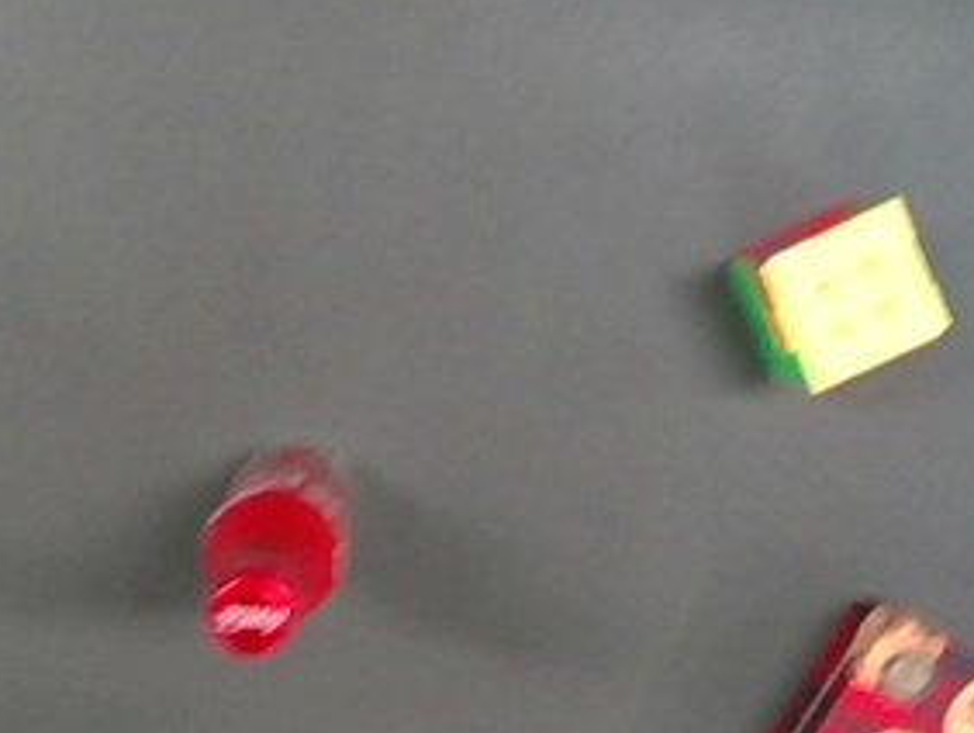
(1) Would sliding the puzzle cube seen at (837, 292) a little leftward in the image bring it nearer to the bottle seen at (278, 534)?
Options: no | yes
Solution: yes
(2) Would the bottle seen at (278, 534) appear on the right or left if this photo were shown unmirrored?
Options: left | right
Solution: left
(3) Measuring sideways from the puzzle cube seen at (837, 292), which edge of the frame, left or right, could a ruler reach only in the longest distance?
Options: left | right
Solution: left
